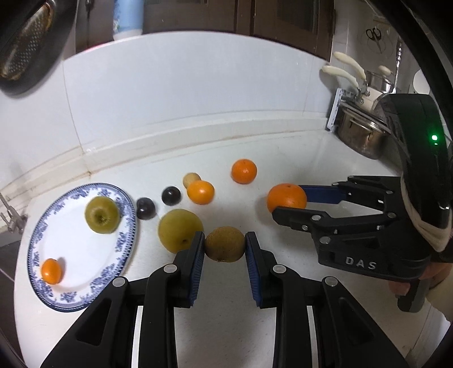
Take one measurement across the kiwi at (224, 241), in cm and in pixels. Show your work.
True size: about 2.4 cm
Endpoints: (224, 226), (224, 262)
Size in pixels = 262 - 226 = 36 px
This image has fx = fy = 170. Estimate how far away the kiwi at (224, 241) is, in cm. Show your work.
Depth = focal length * true size / size in pixels = 170 * 2.4 / 36 = 11.3 cm
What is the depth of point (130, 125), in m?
0.289
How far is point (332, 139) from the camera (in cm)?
47.3
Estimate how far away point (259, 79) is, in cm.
33.7
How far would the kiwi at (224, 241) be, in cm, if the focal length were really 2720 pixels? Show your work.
Depth = focal length * true size / size in pixels = 2720 * 2.4 / 36 = 181.3 cm
